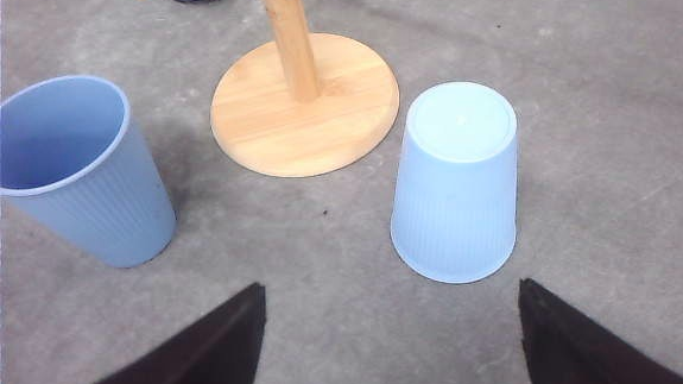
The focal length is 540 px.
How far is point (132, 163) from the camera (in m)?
0.303
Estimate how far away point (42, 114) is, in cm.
31.7
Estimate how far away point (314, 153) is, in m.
0.396
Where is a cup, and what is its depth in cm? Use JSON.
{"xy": [96, 195], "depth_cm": 28.9}
